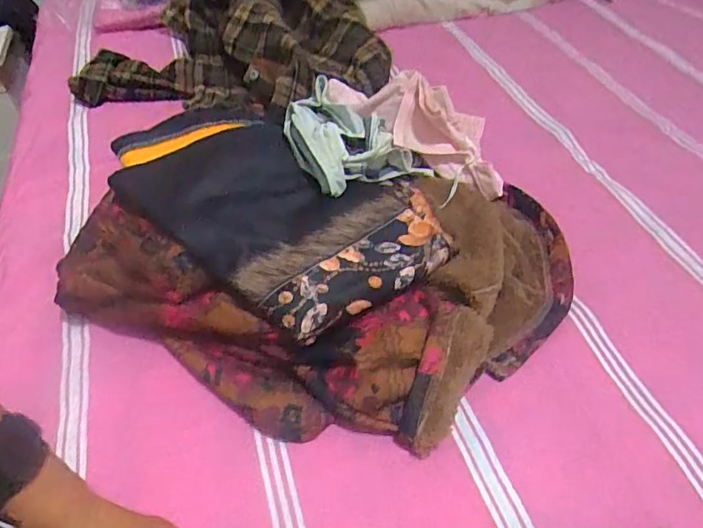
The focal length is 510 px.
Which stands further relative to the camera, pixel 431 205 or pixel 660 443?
pixel 431 205

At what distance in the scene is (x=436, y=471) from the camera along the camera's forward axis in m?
0.47

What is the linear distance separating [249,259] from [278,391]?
12.9 centimetres

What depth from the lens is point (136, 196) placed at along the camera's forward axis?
0.50m

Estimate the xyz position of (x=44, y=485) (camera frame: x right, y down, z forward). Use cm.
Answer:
(-19.2, 13.8, 32.0)

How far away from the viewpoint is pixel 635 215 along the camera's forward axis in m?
0.70

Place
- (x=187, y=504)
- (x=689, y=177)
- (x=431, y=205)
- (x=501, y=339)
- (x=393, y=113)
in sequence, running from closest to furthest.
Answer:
(x=187, y=504), (x=501, y=339), (x=431, y=205), (x=393, y=113), (x=689, y=177)

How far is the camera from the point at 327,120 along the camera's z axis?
61.3 cm

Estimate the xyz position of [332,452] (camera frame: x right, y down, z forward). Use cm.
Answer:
(-1.8, 17.7, 48.1)

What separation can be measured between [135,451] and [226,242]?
223mm

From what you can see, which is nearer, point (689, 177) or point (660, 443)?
point (660, 443)

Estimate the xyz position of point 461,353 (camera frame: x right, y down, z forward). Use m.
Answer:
(0.101, 0.082, 0.471)

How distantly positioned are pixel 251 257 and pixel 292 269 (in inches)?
1.68

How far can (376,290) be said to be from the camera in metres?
0.50

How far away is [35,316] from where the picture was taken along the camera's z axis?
0.59 m

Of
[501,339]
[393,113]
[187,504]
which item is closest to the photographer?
[187,504]

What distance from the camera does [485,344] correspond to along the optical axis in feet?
1.57

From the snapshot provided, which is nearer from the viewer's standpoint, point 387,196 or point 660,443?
point 660,443

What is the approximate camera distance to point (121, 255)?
0.49 metres

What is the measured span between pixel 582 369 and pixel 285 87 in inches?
18.39

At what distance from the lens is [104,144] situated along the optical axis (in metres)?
0.82

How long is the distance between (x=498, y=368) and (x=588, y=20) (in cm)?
87.3

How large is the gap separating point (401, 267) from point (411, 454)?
0.18 meters
